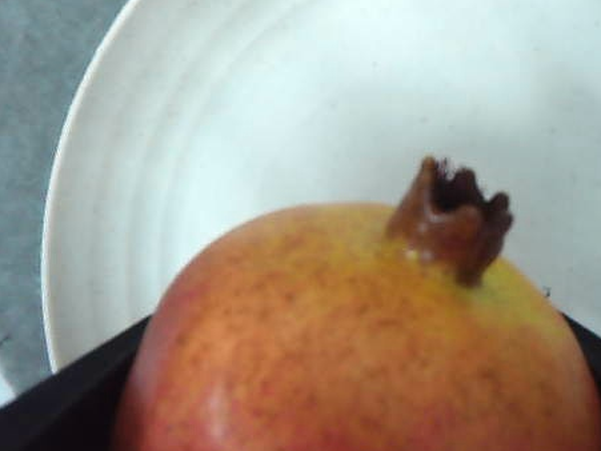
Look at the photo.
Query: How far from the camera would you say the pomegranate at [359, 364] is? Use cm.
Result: about 6.8 centimeters
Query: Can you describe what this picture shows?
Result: A close-up of a pomegranate in front of a pale round plate on a grey surface, with dark gripper parts at the lower edges.
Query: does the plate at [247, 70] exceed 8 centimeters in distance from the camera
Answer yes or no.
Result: yes
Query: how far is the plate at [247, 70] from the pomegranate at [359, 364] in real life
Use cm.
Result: about 10.4 centimeters
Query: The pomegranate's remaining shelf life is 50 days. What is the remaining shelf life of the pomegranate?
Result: 50 days
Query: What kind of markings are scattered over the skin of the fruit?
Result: Small brown speckles
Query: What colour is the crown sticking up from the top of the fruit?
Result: Reddish brown
